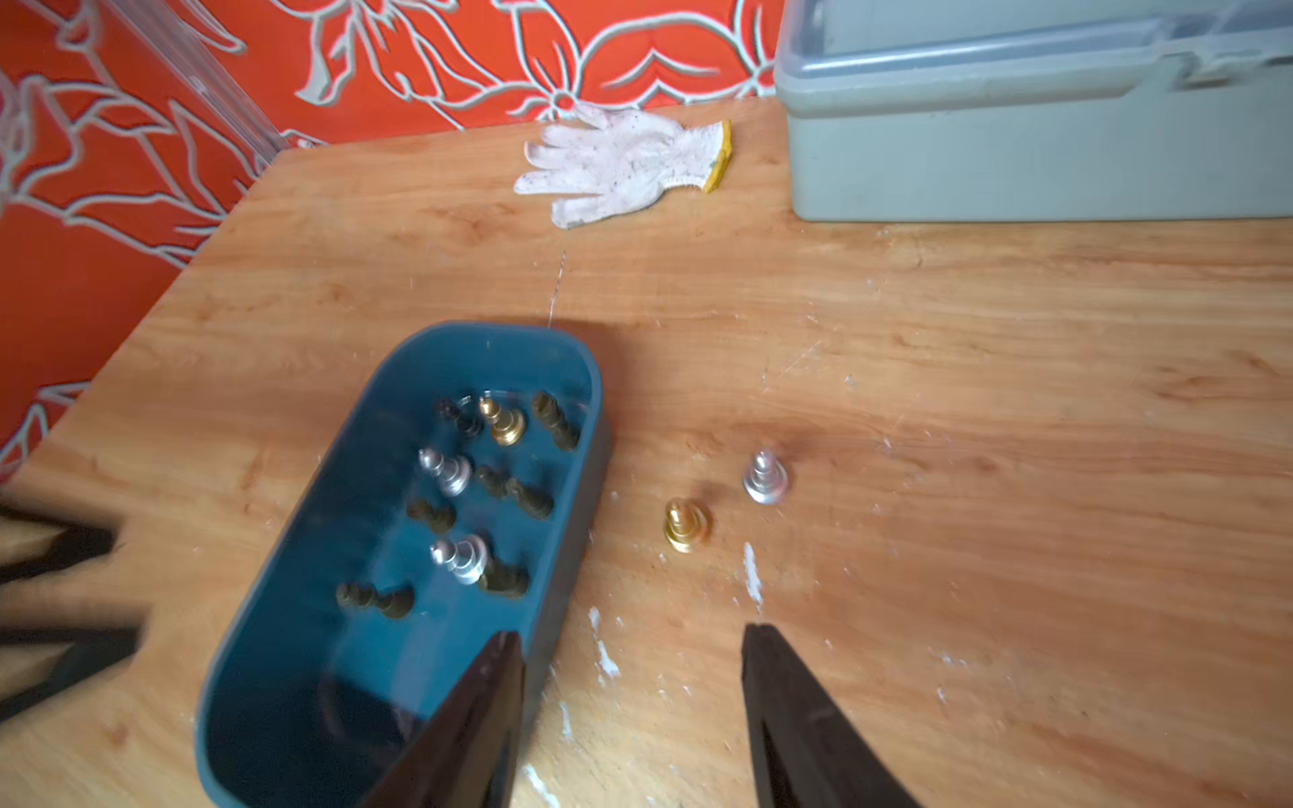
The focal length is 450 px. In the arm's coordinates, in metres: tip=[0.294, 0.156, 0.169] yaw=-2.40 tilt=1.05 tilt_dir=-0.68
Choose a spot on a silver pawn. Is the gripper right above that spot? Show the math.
Silver pawn: pixel (451, 469)
Spot straight below the gripper: (713, 682)
Gap right in the image ~ -0.164 m
Gap up in the image ~ 0.115 m
Image right, in the arm's axes = (cos(yaw), sin(yaw)) = (cos(-2.40), sin(-2.40)) = (-0.737, -0.675)
Image up, in the arm's axes = (-sin(yaw), cos(yaw)) = (0.675, -0.737)
Move = gap right * image right + gap up * image up = -0.164 * (-0.737, -0.675) + 0.115 * (0.675, -0.737) = (0.198, 0.026) m
New position = tip + move = (0.294, 0.156) + (0.198, 0.026) = (0.492, 0.182) m
Length of the move = sqrt(0.198**2 + 0.026**2) = 0.200 m
Lined up (within 0.02 m)? 0.200 >= 0.02, so no
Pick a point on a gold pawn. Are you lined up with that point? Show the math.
Gold pawn: pixel (684, 517)
Spot straight below the gripper: (713, 682)
Gap right in the image ~ -0.007 m
Gap up in the image ~ 0.070 m
Image right, in the arm's axes = (cos(yaw), sin(yaw)) = (cos(-2.40), sin(-2.40)) = (-0.737, -0.675)
Image up, in the arm's axes = (-sin(yaw), cos(yaw)) = (0.675, -0.737)
Move = gap right * image right + gap up * image up = -0.007 * (-0.737, -0.675) + 0.070 * (0.675, -0.737) = (0.052, -0.047) m
New position = tip + move = (0.294, 0.156) + (0.052, -0.047) = (0.346, 0.109) m
Length of the move = sqrt(0.052**2 + (-0.047)**2) = 0.070 m
Lined up (within 0.02 m)? 0.070 >= 0.02, so no
